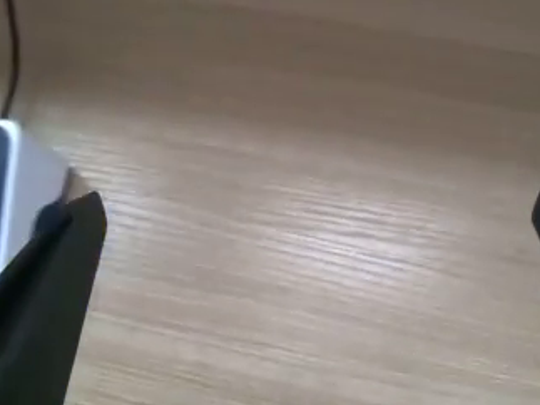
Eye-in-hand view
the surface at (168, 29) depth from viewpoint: 16 inches
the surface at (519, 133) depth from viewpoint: 15 inches
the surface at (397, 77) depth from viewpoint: 15 inches
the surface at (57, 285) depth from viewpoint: 4 inches
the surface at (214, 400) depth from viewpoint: 12 inches
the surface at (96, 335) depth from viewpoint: 13 inches
